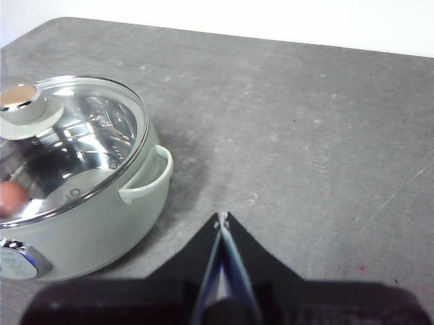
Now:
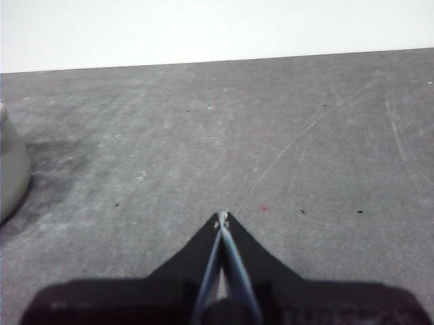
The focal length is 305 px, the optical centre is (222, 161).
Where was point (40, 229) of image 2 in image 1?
[178, 235]
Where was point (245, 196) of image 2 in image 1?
[345, 248]
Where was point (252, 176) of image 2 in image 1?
[354, 226]
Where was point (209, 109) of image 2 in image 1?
[316, 122]
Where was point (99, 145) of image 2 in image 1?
[215, 150]
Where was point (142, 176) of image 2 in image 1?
[254, 199]
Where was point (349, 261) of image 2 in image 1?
out of view
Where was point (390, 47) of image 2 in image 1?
out of view
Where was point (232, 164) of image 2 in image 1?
[336, 205]
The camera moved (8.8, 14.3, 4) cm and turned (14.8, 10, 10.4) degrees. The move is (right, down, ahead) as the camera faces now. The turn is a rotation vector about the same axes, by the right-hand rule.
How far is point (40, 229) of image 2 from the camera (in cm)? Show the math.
In image 1: (178, 235)
Lens distortion: small
Without the rotation = (178, 235) rotated by (-14.8, -10, -10.4) degrees = (138, 345)
Shift in y = 345 - 229 = 116 px
Pixels from centre = 345 - 161 = 184 px
Depth = (focal length · move down - pixels from centre · move ahead) / shift = (305 · 14.3 - 184 · 4) / 116 = (4361.5 - 736) / 116 = 3625.5 / 116 = 31.3 cm
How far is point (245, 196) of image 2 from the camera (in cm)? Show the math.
In image 1: (345, 248)
Lens distortion: small
Without the rotation = (345, 248) rotated by (-14.8, -10, -10.4) degrees = (317, 312)
Shift in y = 312 - 196 = 116 px
Pixels from centre = 312 - 161 = 151 px
Depth = (focal length · move down - pixels from centre · move ahead) / shift = (305 · 14.3 - 151 · 4) / 116 = (4361.5 - 604) / 116 = 3757.5 / 116 = 32.4 cm
